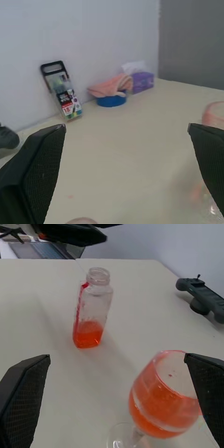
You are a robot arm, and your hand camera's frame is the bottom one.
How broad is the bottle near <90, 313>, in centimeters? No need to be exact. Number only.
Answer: 6
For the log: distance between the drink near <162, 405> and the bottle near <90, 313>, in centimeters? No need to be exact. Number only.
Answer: 22
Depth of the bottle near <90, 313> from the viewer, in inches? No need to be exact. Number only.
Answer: 14
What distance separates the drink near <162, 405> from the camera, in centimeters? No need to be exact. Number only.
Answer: 17
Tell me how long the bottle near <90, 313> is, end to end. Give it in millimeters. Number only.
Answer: 156
